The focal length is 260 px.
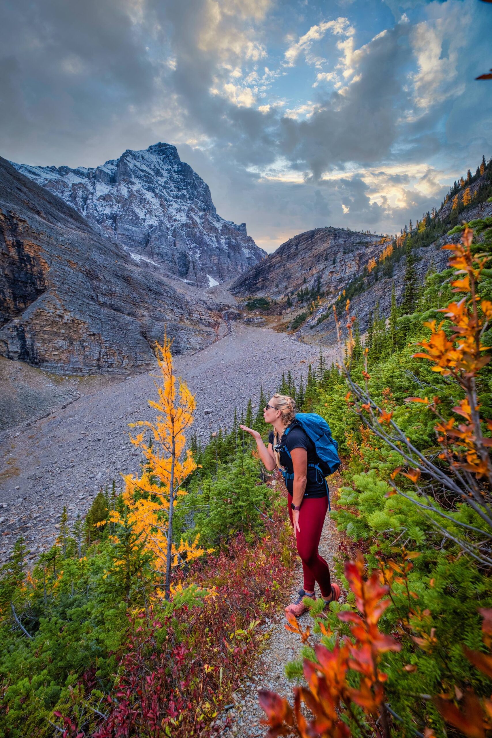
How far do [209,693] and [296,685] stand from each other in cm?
76

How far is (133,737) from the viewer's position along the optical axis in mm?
2152

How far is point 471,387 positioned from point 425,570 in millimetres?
1811

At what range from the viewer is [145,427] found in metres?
27.0

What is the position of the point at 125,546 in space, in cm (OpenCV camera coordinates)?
(-177, 259, 386)

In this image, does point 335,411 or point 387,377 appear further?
point 335,411

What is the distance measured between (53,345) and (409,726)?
4957cm

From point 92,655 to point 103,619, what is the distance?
1.42ft

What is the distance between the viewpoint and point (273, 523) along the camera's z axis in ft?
18.7

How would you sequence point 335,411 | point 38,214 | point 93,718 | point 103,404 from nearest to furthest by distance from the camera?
point 93,718 < point 335,411 < point 103,404 < point 38,214

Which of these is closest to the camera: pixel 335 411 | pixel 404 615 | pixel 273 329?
pixel 404 615

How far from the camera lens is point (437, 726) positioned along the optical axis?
1177 millimetres

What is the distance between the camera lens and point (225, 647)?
2.76 meters

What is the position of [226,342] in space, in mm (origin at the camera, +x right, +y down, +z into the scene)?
(-4131, -5727, 57281)

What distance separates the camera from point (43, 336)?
39844 millimetres

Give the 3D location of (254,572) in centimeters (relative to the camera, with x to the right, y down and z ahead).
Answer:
(12, 313, 405)

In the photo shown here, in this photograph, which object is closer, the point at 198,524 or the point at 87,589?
the point at 87,589

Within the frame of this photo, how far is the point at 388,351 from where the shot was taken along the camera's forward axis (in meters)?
16.4

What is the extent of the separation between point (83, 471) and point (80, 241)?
46.7 m

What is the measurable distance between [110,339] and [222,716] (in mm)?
49440

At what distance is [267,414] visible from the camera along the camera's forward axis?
283cm

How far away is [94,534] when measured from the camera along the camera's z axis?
15.5 meters

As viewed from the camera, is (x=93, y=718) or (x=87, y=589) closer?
(x=93, y=718)
